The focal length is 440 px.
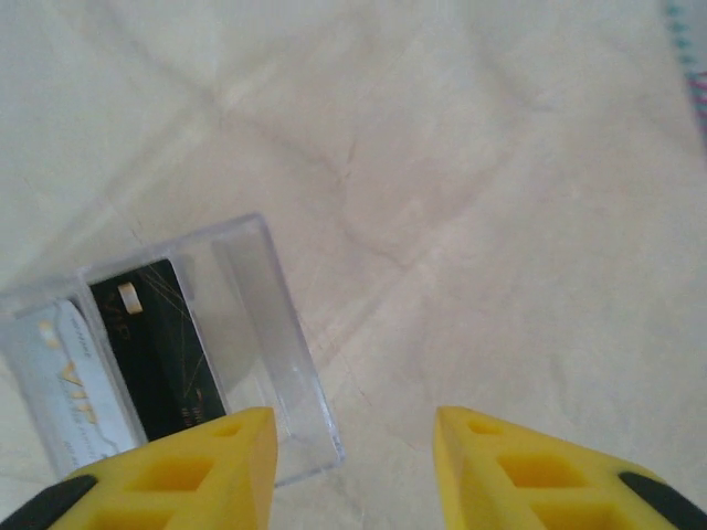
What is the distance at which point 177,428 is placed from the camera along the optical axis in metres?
0.171

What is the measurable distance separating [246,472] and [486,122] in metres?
0.241

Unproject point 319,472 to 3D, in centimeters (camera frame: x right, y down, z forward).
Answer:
(-1.5, 10.9, 23.0)

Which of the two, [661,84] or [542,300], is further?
[661,84]

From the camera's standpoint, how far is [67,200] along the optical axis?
7.61 inches

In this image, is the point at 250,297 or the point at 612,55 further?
the point at 612,55

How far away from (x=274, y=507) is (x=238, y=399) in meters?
0.061

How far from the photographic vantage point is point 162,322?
16.7 cm

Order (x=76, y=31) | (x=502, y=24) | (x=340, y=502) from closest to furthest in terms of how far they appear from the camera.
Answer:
(x=76, y=31), (x=340, y=502), (x=502, y=24)

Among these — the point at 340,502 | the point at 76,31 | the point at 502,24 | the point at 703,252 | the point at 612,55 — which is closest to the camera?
the point at 76,31

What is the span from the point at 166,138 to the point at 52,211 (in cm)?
6.0

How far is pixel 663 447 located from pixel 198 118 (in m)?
0.370

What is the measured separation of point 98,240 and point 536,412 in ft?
0.869

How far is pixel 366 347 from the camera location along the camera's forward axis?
236 millimetres

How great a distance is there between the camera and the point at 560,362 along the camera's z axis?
276mm

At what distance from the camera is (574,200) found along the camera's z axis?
27.6cm

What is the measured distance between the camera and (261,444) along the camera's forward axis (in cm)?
8.0

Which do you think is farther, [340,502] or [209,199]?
[340,502]

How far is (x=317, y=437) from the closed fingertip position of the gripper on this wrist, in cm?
14.9

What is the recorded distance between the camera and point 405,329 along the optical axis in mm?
243

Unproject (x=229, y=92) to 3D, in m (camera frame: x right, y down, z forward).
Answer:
(-0.059, -0.086, 0.212)

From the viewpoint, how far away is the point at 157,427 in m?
0.167

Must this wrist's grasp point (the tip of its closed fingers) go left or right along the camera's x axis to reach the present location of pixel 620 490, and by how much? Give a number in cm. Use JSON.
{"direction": "right", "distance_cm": 3.5}

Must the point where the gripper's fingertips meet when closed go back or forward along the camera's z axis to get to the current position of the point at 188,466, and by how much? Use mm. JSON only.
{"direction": "back", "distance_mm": 22}

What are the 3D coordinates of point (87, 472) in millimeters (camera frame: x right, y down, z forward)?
(-40, 31, 65)

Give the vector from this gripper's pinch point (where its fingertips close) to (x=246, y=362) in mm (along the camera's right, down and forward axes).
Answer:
(-52, 13, 125)

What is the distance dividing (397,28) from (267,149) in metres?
0.101
